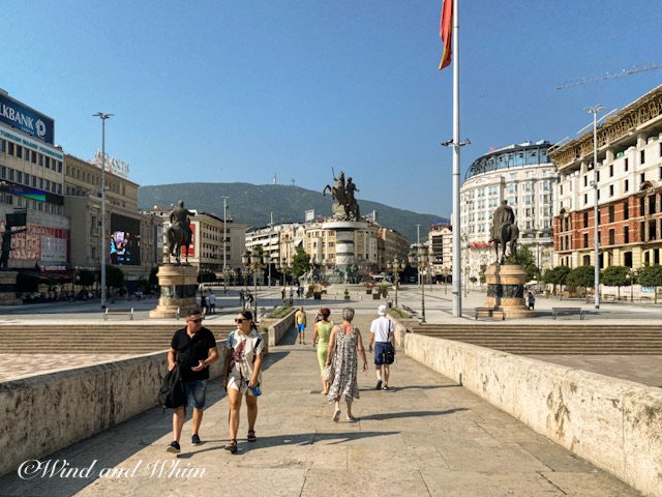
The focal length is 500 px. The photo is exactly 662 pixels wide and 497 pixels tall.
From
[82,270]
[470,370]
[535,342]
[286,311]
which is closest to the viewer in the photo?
[470,370]

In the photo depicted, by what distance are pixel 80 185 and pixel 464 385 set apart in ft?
260

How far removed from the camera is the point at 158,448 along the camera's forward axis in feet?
21.2

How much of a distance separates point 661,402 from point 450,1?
2889 centimetres

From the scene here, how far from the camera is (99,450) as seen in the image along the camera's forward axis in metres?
6.49

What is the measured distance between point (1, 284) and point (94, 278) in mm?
10654

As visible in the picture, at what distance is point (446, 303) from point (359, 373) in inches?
1329

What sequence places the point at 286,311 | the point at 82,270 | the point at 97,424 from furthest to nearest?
the point at 82,270 → the point at 286,311 → the point at 97,424

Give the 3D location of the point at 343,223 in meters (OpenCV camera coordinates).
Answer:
(1.69, -3.32, 65.12)

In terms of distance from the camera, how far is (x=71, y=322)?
27031 millimetres

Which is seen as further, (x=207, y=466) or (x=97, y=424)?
(x=97, y=424)

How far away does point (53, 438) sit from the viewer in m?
6.32

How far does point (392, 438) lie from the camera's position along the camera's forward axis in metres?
6.73

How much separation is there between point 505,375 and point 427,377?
4458 mm

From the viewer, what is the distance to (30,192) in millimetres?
61156

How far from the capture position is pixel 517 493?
4816 mm

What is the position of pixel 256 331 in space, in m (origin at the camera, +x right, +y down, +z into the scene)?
(-1.01, 1.12, 6.72)

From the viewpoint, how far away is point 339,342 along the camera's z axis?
8.02 m

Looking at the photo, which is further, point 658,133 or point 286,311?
point 658,133

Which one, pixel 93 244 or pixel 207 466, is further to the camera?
pixel 93 244

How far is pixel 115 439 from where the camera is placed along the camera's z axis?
7090mm

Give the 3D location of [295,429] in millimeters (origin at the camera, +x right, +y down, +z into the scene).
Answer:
(-519, 2626, 7234)

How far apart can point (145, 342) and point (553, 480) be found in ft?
69.0
